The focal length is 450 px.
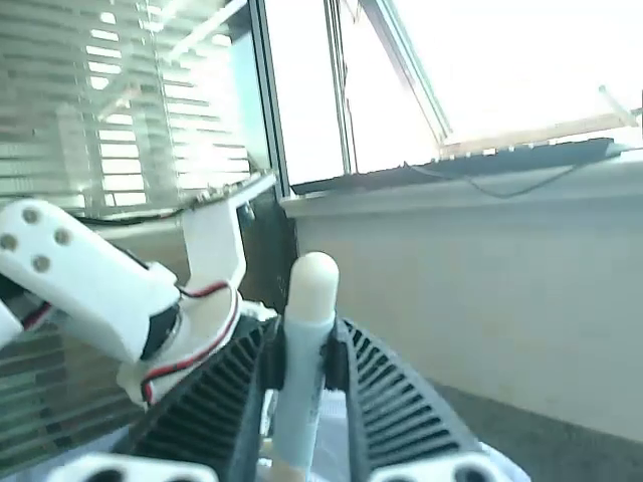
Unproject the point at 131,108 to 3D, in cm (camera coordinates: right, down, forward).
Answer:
(-26.5, -17.4, 59.7)

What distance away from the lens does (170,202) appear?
0.63 metres

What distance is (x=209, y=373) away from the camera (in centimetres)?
9.8

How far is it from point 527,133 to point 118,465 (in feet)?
2.27

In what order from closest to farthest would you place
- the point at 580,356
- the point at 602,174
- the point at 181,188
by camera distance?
the point at 602,174, the point at 580,356, the point at 181,188

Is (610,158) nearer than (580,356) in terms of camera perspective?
Yes

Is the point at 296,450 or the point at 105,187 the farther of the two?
the point at 105,187

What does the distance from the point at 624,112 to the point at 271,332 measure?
61.7 cm

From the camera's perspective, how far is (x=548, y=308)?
1.602 ft

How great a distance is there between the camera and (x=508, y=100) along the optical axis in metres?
0.66

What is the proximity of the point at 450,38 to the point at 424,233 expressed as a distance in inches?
12.37

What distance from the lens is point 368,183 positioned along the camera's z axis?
1.764 feet

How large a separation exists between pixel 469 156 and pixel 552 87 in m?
0.27

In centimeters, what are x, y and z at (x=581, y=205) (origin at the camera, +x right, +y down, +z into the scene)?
(23.5, -3.4, 43.0)

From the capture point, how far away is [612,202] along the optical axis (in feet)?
1.35

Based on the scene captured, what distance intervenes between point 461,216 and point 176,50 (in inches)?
17.46

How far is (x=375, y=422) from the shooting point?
87 millimetres

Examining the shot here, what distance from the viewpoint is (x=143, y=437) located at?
0.267 feet

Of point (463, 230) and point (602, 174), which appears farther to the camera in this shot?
point (463, 230)

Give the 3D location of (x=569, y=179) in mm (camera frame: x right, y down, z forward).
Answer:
(197, -52, 380)

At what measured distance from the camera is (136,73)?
0.60 meters

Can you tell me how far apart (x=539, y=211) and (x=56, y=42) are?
23.02 inches

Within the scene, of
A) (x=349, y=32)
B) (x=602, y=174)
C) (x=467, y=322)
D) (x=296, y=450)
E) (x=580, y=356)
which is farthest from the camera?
(x=349, y=32)
